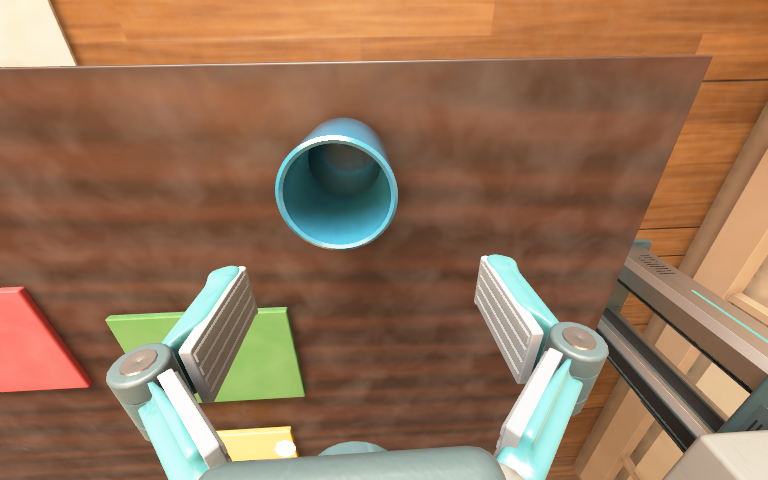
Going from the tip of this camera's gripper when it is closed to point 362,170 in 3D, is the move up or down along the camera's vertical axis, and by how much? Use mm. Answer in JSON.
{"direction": "up", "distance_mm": 75}

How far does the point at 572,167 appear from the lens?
0.877 ft

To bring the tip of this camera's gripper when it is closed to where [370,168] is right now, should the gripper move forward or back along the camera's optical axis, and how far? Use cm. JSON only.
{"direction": "forward", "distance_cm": 11.7}

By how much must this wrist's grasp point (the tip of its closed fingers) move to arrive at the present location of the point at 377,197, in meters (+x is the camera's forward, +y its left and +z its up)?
(0.093, -0.003, 0.050)

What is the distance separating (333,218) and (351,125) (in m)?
0.07

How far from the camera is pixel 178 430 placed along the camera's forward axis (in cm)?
6.9

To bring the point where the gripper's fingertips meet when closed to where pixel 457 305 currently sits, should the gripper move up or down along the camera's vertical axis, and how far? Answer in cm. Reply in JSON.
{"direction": "down", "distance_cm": 5.2}

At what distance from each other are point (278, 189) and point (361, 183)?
95 mm

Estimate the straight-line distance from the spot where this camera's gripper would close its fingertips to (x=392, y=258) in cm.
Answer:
16.8

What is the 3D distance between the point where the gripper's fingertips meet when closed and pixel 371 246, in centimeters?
16.0

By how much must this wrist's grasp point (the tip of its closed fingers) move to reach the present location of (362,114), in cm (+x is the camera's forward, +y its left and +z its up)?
(10.3, 0.9, 11.5)

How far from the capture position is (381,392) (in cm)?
40.1

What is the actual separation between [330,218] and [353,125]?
0.07 metres

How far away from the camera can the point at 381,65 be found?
223mm

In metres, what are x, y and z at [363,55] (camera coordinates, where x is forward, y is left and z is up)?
(0.889, 0.059, 0.527)

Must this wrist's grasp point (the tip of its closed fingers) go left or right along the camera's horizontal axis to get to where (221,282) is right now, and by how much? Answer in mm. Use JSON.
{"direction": "left", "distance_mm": 53}

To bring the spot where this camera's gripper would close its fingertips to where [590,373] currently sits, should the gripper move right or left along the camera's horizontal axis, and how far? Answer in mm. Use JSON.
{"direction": "right", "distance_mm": 64}

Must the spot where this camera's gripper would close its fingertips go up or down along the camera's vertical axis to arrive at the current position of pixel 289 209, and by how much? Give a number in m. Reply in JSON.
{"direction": "up", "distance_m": 0.037}

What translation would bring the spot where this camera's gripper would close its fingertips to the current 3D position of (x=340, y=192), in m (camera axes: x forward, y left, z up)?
(0.126, 0.029, 0.058)

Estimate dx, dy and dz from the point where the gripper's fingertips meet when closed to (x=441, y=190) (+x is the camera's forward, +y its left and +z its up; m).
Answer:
(0.136, -0.058, 0.062)
